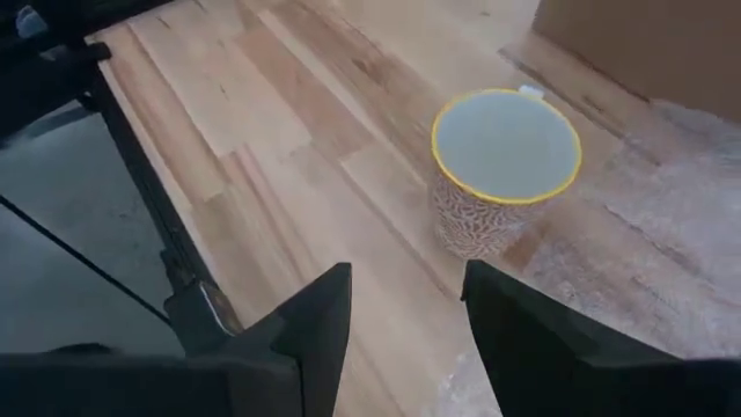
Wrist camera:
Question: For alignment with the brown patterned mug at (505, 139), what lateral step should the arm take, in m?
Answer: 0.068m to the right to line up with the brown patterned mug at (505, 139).

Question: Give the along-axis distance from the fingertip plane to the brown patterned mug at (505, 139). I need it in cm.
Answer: 13.1cm or so.

